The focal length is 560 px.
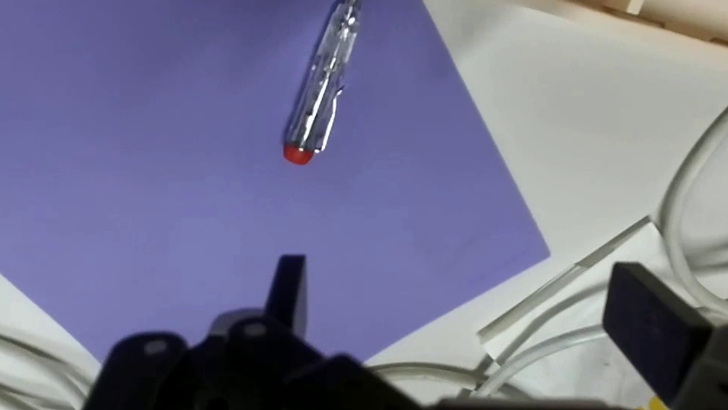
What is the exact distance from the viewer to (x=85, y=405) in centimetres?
9.1

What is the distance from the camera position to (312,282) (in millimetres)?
319

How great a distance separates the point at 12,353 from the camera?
31.1 cm

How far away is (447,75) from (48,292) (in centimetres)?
24.1

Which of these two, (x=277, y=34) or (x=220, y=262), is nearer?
(x=277, y=34)

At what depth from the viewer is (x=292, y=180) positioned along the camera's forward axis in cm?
29.0

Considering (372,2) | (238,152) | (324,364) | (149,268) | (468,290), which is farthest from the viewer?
(468,290)

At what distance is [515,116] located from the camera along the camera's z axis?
29.0 centimetres

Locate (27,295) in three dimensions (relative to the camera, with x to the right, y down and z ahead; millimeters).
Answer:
(-183, 50, 301)

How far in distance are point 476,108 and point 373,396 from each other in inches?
8.62

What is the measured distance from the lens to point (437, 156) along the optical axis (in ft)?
0.965

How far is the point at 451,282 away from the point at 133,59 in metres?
0.207

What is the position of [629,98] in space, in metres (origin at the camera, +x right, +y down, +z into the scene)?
(0.137, -0.055, 0.293)

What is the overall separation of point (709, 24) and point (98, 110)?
0.297 meters

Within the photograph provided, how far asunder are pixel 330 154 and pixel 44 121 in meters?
0.136

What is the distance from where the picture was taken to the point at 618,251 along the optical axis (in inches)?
12.97

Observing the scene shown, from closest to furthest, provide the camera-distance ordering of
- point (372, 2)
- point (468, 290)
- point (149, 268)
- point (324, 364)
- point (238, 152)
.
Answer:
point (324, 364)
point (372, 2)
point (238, 152)
point (149, 268)
point (468, 290)

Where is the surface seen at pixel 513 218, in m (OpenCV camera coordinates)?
(0.084, 0.008, 0.317)

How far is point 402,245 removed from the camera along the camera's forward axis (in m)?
0.315

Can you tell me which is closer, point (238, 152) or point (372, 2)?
point (372, 2)

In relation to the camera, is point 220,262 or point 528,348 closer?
point 220,262

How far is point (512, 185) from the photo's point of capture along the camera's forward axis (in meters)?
0.307

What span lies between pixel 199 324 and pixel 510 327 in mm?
186
